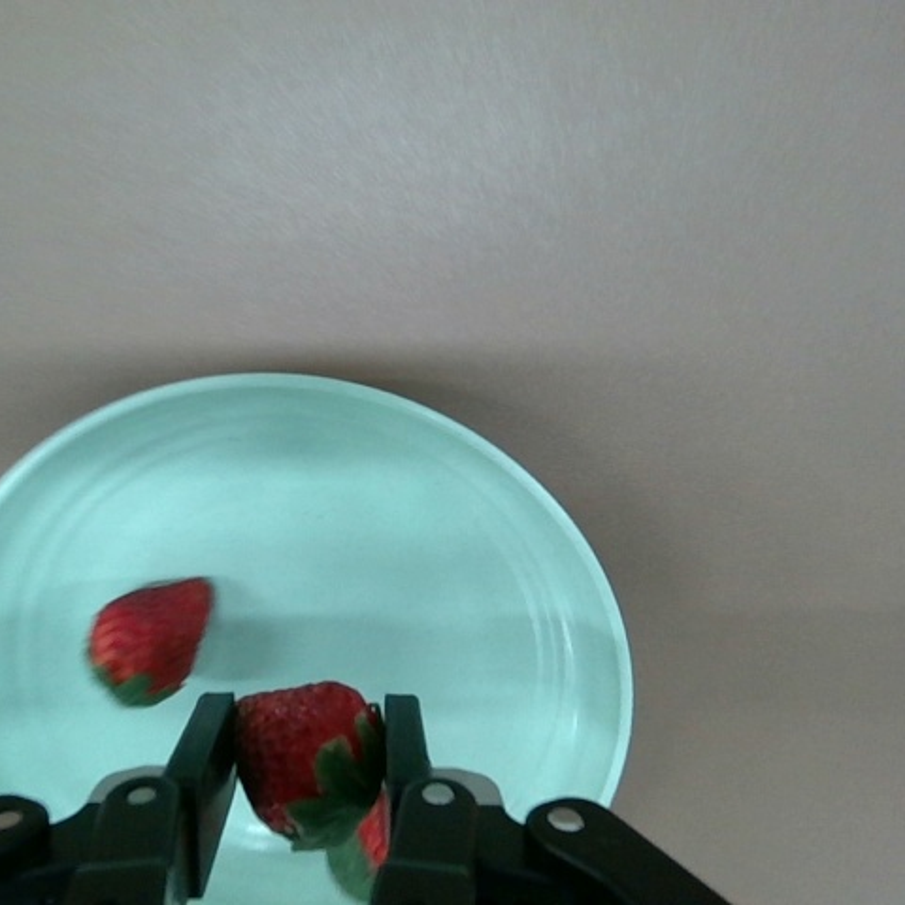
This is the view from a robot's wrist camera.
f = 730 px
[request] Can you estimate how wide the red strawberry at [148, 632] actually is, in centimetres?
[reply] 2.8
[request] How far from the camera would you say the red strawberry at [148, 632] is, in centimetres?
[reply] 19.3
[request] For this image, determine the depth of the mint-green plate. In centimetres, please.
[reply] 21.4
